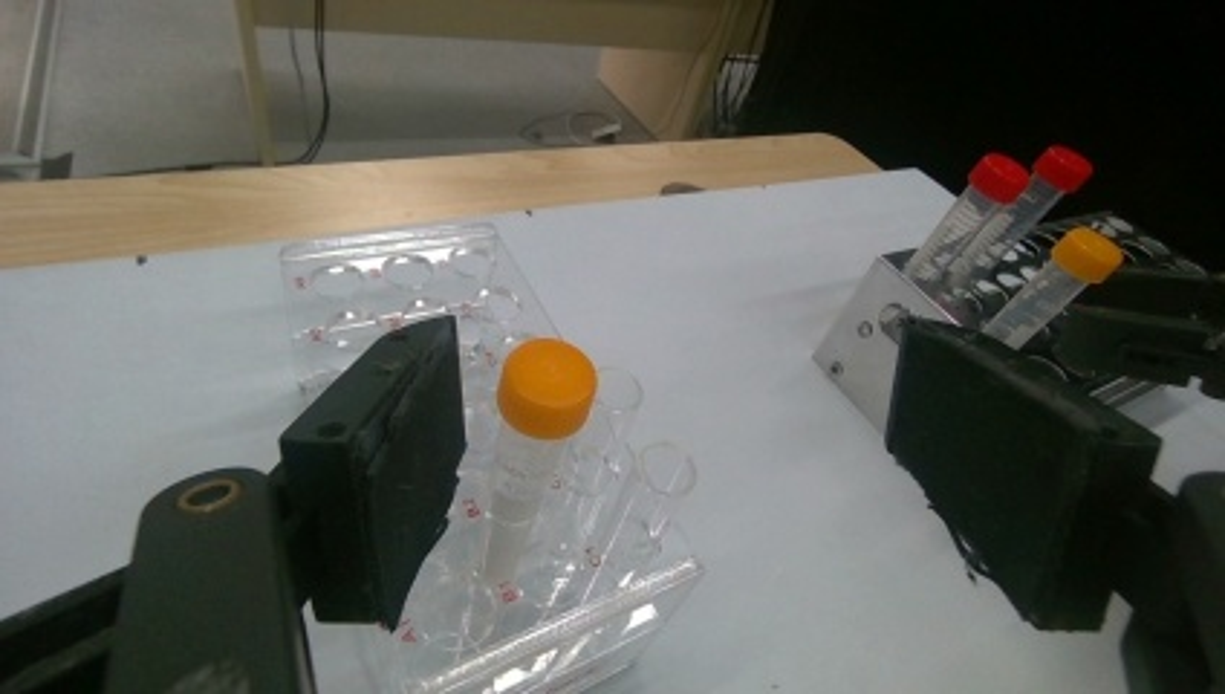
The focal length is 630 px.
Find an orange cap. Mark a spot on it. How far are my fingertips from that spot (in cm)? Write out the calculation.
Where the fingertips would meet: pixel (667, 358), depth: about 11.2 cm
Orange cap: pixel (547, 386), depth: about 13.3 cm
Forward = object depth - fingertip depth = 13.3 - 11.2 = 2.1 cm
Right of the fingertips: about -2.3 cm
Down from the fingertips: about 0.6 cm
Straight-line distance = sqrt(forward^2 + right^2 + down^2) = sqrt(2.1^2 + (-2.3)^2 + 0.6^2) = 3.2 cm
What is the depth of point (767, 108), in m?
1.440
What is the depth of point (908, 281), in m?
0.295
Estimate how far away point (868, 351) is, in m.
0.320
